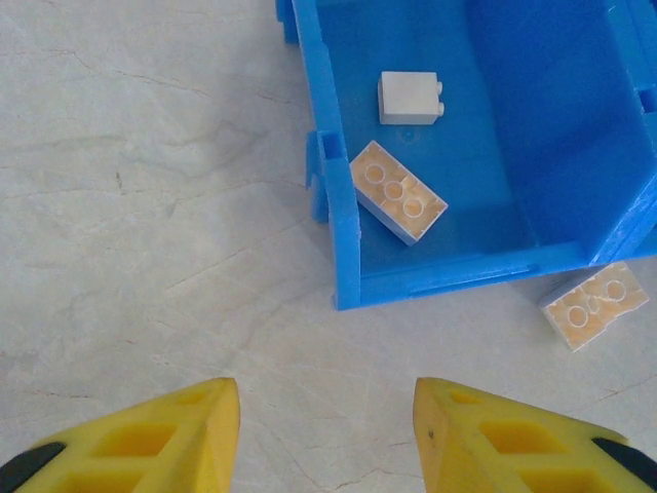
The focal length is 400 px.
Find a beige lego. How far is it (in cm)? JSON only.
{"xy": [391, 192], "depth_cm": 25.4}
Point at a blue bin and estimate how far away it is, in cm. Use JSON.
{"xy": [539, 153], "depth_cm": 24.6}
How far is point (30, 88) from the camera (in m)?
0.280
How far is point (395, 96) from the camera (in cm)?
27.2
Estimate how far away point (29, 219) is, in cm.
26.4
